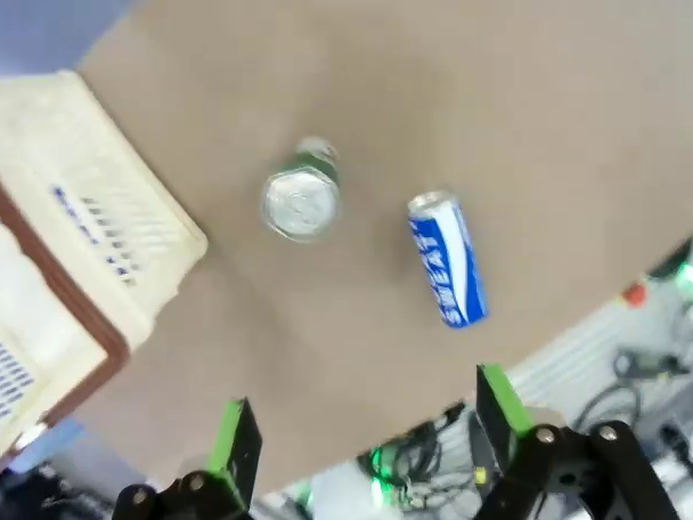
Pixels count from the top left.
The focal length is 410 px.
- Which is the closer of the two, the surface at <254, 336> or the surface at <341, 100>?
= surface at <341, 100>
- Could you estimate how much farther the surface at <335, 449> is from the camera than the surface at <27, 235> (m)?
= 0.342
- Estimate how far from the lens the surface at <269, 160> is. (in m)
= 0.391
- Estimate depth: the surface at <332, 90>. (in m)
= 0.367
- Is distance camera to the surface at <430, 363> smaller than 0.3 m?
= no
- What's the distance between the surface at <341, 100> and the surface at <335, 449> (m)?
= 0.454
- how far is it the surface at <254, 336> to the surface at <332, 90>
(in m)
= 0.286
